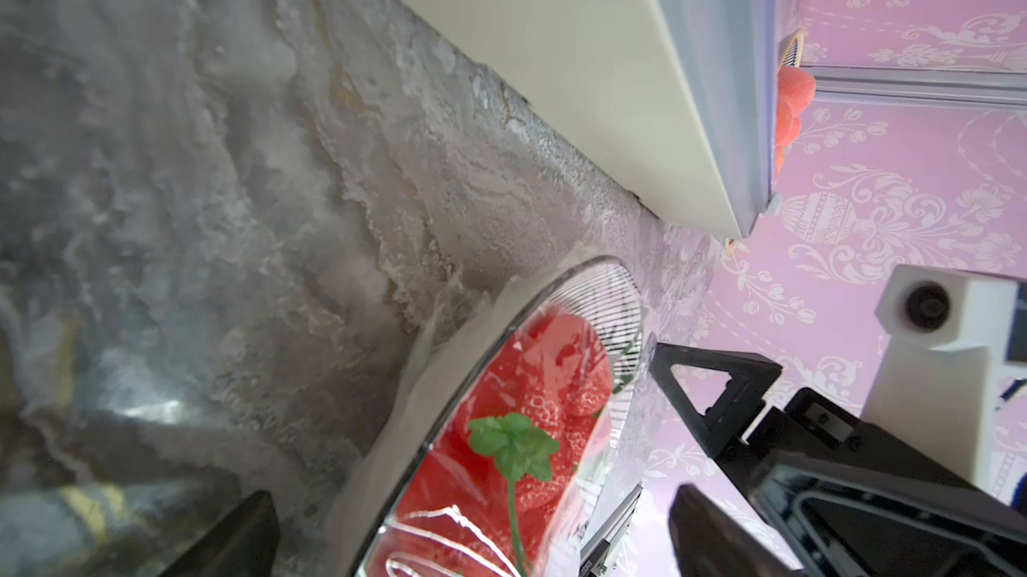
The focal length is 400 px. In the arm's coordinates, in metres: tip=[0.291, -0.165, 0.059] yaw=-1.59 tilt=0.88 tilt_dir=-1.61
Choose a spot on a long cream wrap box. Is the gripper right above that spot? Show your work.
Long cream wrap box: pixel (557, 51)
Where the gripper would land: (357, 408)
Error right in the image ≈ 0.045 m
Error up in the image ≈ 0.089 m
Image right, in the arm's axes = (cos(yaw), sin(yaw)) = (cos(-1.59), sin(-1.59)) = (-0.019, -1.000)
Image up, in the arm's axes = (-sin(yaw), cos(yaw)) = (1.000, -0.019)
Move = error right × image right + error up × image up = 0.045 × (-0.019, -1.000) + 0.089 × (1.000, -0.019) = (0.088, -0.047) m
Target = tip + move = (0.291, -0.165) + (0.088, -0.047) = (0.379, -0.212) m
Length of the move = √(0.088² + (-0.047)²) = 0.100 m
Lined up (within 0.02 m)? 0.100 ≥ 0.02, so no
